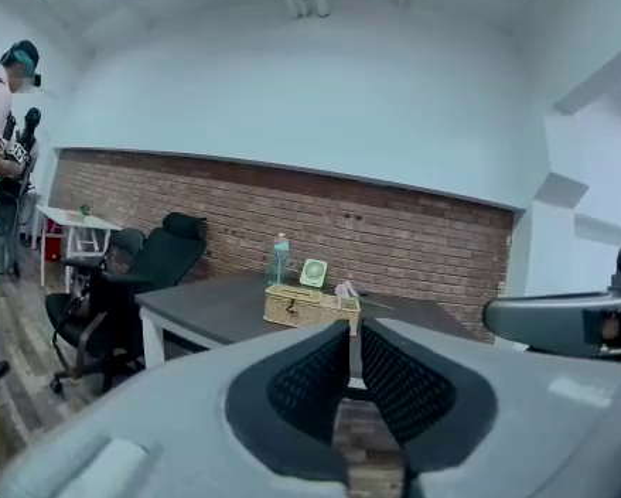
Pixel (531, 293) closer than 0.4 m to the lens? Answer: no
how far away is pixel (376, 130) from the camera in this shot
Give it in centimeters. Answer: Roughly 110.0 cm from the viewpoint.
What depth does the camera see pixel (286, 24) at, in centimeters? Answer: It's roughly 120.8 cm from the lens.
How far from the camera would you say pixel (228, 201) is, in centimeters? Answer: It's about 147.2 cm away.
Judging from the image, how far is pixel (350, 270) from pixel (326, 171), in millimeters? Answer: Straight line: 618 mm.
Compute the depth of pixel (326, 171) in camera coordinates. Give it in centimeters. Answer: Somewhere near 119.6 cm.
